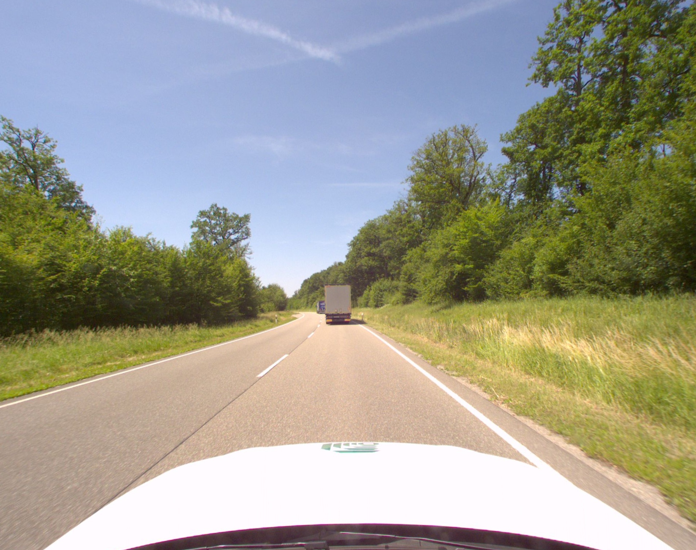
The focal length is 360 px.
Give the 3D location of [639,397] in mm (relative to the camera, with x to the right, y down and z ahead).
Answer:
(4254, 1767, 5066)

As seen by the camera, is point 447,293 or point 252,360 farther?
point 447,293

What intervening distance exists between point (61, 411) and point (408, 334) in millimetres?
18095

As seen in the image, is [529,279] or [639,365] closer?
[639,365]

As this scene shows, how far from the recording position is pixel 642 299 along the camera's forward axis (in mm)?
10408

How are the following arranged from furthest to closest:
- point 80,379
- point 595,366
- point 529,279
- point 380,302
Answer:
1. point 380,302
2. point 529,279
3. point 80,379
4. point 595,366

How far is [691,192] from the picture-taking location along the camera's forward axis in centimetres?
886

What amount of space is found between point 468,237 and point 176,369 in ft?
64.2

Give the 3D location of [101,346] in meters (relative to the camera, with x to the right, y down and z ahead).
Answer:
(-9.23, 2.68, 13.05)

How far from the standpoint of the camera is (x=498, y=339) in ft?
34.7

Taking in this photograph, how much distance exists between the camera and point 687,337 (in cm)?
621

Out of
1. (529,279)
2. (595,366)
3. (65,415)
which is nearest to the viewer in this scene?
(65,415)

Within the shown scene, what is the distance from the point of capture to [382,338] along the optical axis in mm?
18210

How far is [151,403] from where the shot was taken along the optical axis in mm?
5789

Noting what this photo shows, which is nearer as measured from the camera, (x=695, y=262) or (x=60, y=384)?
(x=60, y=384)

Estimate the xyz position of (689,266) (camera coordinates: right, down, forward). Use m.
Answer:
(9.19, -0.18, 9.69)

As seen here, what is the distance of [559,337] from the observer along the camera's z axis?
775cm

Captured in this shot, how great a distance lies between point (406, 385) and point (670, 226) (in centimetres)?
895

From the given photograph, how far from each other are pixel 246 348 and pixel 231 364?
14.5 feet

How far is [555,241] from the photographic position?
54.1ft

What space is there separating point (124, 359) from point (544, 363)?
12651 mm

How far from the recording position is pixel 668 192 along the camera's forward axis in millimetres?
9101

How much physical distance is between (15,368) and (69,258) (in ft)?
32.3
